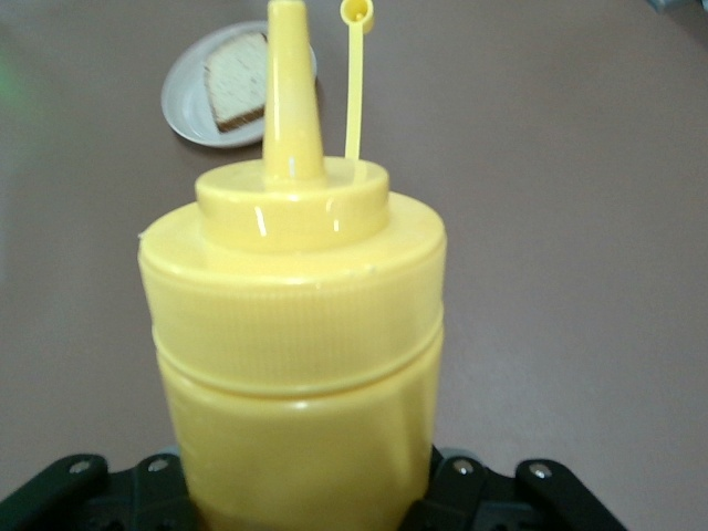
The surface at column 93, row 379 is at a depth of 42.9 cm.
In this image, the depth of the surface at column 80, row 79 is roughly 62.5 cm.
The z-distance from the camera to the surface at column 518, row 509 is 9.5 cm.
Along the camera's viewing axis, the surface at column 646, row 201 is 39.9 cm out.
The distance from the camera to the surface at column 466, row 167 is 44.8 cm.
